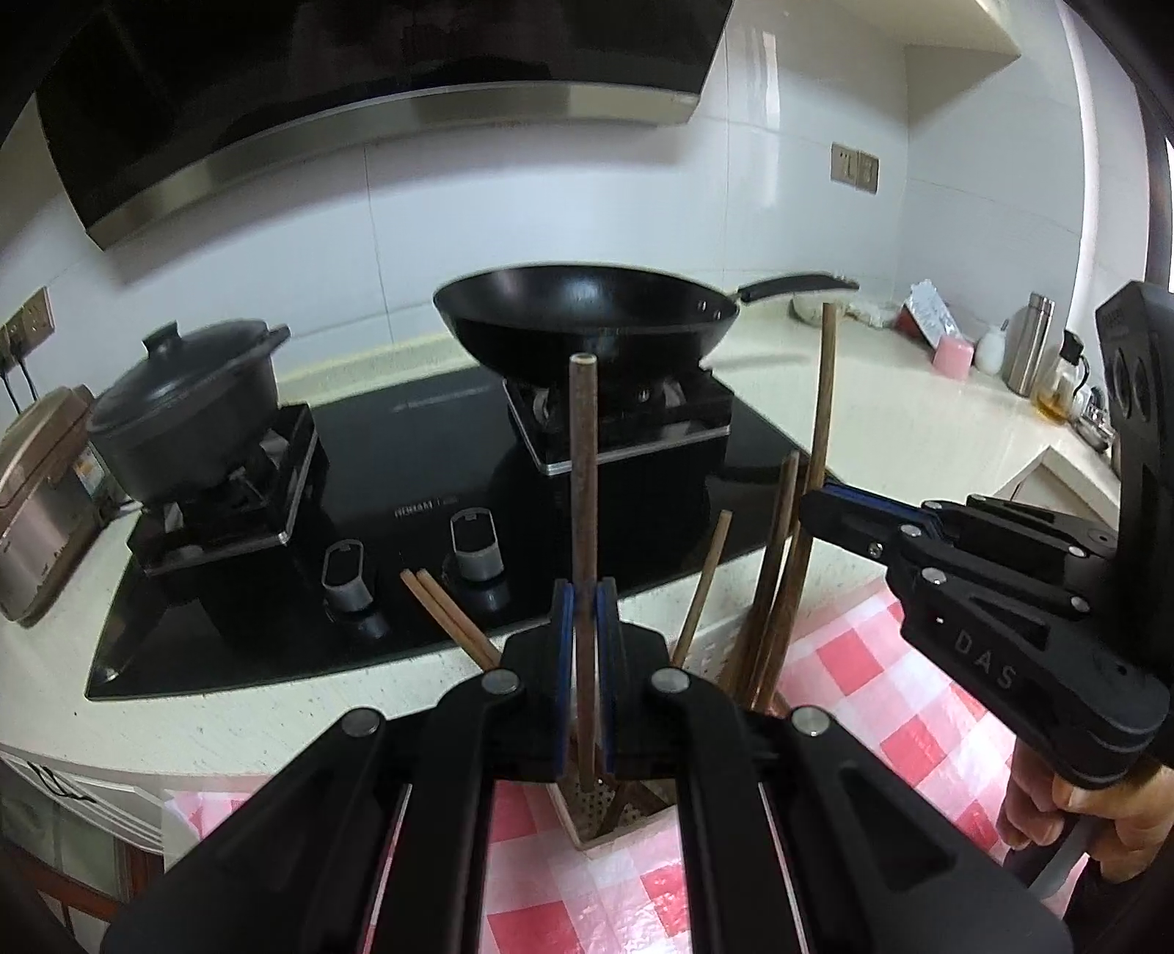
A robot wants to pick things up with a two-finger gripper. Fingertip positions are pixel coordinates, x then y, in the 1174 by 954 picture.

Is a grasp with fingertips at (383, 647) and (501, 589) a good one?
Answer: Yes

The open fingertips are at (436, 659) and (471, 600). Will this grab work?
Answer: Yes

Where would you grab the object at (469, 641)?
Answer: [[430, 654], [474, 602]]

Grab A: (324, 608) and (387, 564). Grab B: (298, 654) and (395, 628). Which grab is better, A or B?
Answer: A

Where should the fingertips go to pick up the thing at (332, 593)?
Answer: [[313, 598], [404, 577]]

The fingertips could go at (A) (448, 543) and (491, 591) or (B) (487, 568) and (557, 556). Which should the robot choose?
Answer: A

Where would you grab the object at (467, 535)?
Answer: [[447, 566], [514, 552]]

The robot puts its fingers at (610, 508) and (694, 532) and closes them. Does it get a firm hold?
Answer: No

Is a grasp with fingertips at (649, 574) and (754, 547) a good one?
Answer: Yes

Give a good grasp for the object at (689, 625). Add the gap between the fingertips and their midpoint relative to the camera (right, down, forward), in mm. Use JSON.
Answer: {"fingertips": [[677, 578], [730, 596]], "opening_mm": 28, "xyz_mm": [56, 49, 207]}

